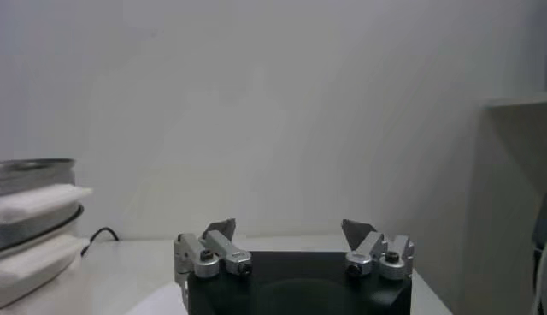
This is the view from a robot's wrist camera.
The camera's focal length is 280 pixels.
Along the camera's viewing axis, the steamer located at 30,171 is 0.299 m out.
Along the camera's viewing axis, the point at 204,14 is 0.592 m out.
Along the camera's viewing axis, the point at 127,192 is 0.654 m out.
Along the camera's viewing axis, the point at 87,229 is 0.672 m out.
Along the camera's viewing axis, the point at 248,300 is 0.121 m out.
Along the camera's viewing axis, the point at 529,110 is 0.573 m out.
